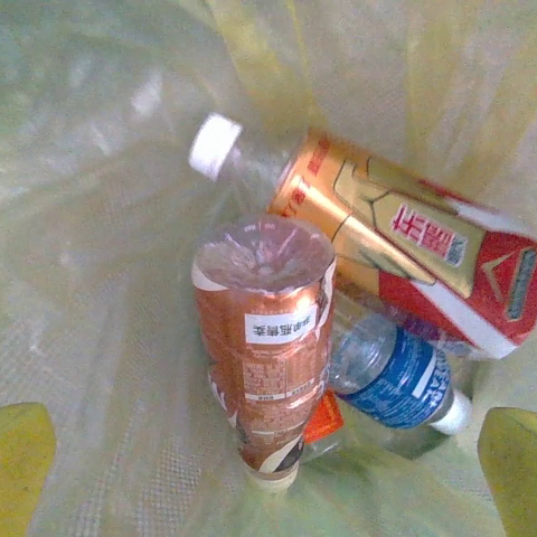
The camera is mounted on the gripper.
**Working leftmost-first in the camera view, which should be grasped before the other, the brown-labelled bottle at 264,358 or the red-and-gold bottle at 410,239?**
the brown-labelled bottle

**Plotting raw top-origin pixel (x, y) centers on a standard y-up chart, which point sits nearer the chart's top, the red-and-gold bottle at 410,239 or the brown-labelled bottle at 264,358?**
the brown-labelled bottle

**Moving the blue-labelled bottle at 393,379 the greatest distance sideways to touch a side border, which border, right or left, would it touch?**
left

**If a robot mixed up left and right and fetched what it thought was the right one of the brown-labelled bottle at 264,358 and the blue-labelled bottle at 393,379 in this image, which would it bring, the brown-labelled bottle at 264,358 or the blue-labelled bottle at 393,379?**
the brown-labelled bottle

